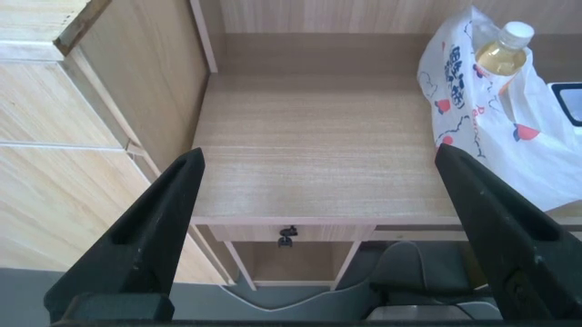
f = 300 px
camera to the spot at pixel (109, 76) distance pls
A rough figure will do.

0.28 m.

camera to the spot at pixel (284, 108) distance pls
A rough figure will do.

0.50 m.

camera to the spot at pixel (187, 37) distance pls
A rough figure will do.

0.46 m.

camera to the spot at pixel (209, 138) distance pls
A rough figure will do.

0.46 m.

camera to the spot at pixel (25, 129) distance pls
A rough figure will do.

0.31 m.

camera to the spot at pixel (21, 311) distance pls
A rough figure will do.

0.92 m.

